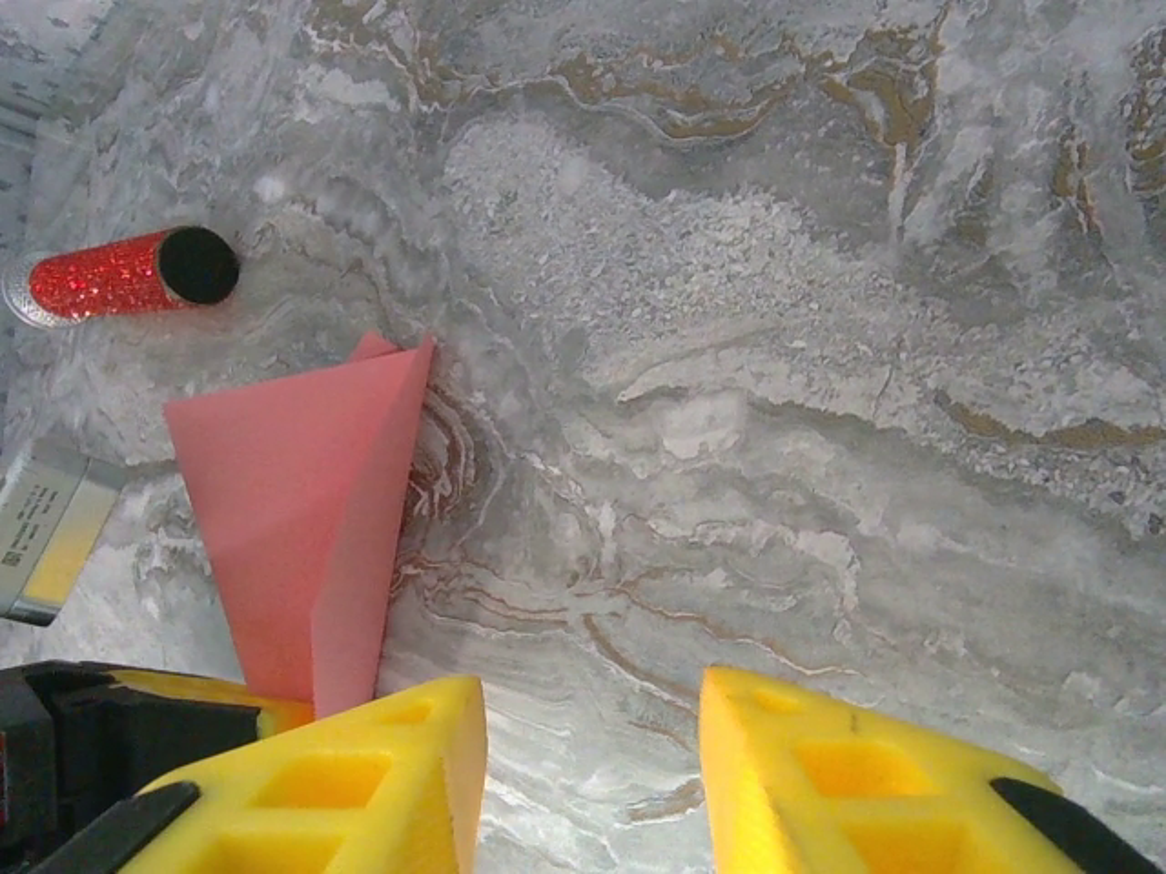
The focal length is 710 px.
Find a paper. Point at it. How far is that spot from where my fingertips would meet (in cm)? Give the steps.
Where the fingertips would meet: at (593, 707), depth ≈ 9.3 cm
Paper: at (294, 463), depth ≈ 24.8 cm
Ahead = object depth - fingertip depth = 24.8 - 9.3 = 15.5 cm
Right of the fingertips ≈ -10.3 cm
Down from the fingertips ≈ -2.6 cm
Straight-line distance = sqrt(ahead^2 + right^2 + down^2) = sqrt(15.5^2 + (-10.3)^2 + (-2.6)^2) = 18.8 cm
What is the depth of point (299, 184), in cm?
32.6
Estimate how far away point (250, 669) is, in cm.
23.8
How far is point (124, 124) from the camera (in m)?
0.500
